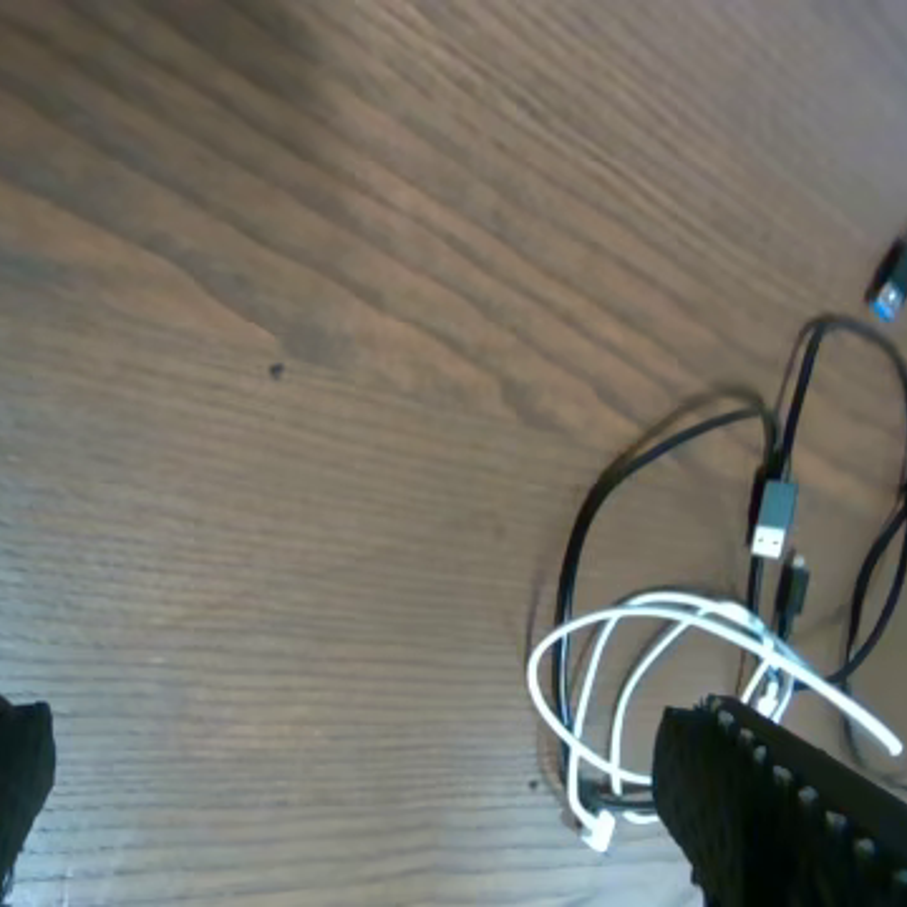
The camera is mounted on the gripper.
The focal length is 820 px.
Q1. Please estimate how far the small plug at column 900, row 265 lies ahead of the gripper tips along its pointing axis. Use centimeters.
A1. 31.5 centimeters

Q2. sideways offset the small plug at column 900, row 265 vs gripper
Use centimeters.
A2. 25.6 centimeters to the right

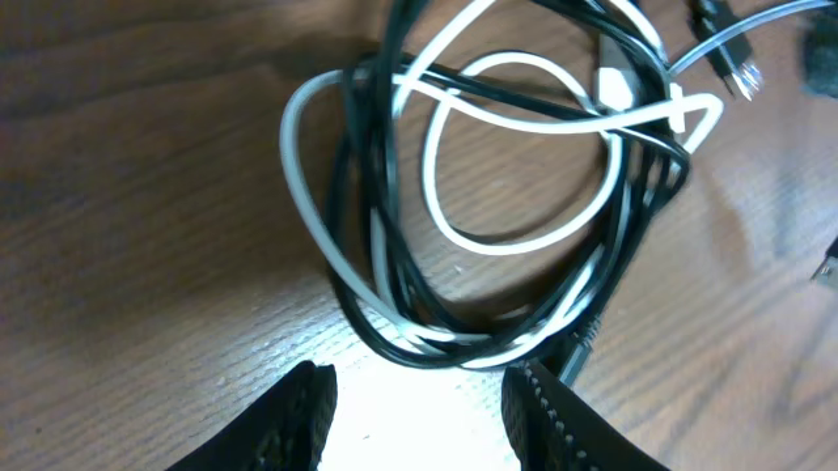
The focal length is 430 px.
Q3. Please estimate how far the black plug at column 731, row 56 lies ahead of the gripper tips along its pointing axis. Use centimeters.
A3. 12.2 centimeters

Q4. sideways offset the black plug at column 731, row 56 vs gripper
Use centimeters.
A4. 13.1 centimeters to the right

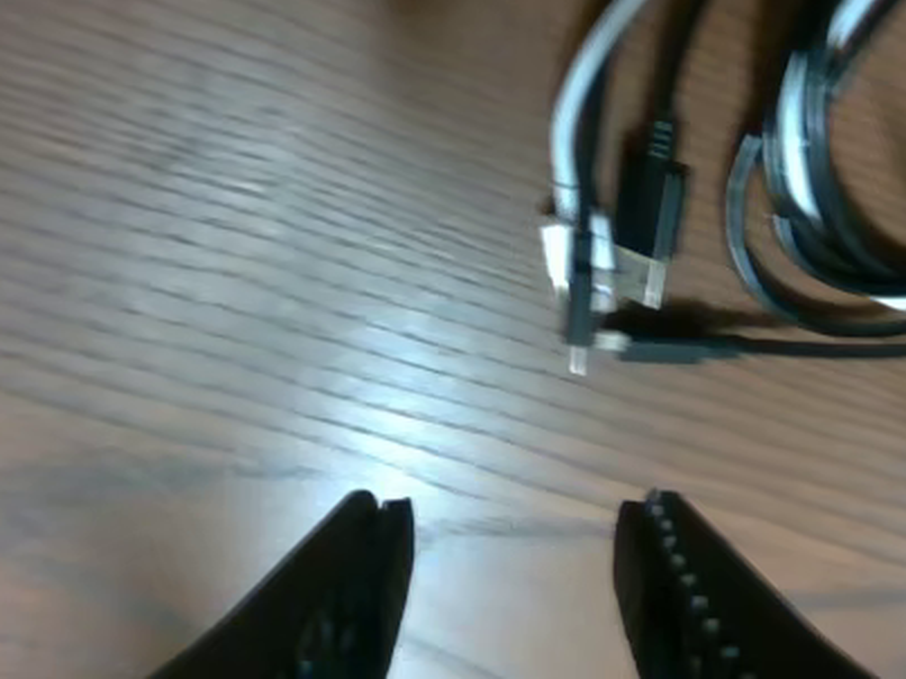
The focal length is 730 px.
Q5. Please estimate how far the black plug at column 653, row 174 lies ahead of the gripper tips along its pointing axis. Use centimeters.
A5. 7.9 centimeters

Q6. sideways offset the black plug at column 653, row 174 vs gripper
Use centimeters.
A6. 3.0 centimeters to the right

